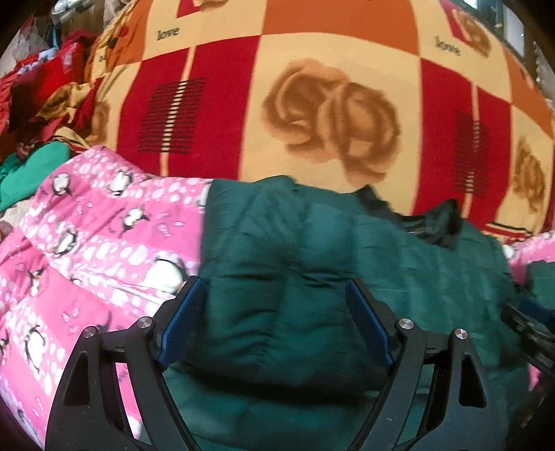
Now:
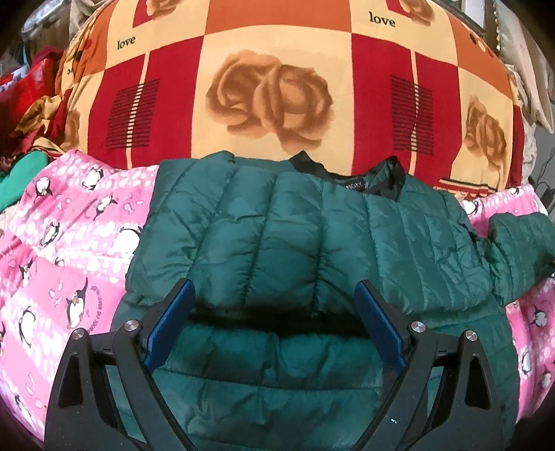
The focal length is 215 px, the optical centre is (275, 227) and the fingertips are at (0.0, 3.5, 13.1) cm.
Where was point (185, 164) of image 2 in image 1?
[246, 191]
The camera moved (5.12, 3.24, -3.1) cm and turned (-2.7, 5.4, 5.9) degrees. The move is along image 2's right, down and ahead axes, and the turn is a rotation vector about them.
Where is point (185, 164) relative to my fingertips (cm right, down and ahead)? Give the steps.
In image 1: (246, 191)
Lens distortion: too large to triangulate
Depth by eye ≈ 22.3 cm
Right of the camera ≈ -10.3 cm
Down from the camera ≈ -7.2 cm
From the fingertips = (right, down, depth) - fingertips = (-10.3, -7.2, 22.3) - (0.0, 3.5, 13.1) = (-10.3, -10.7, 9.2) cm
Between the fingers? no
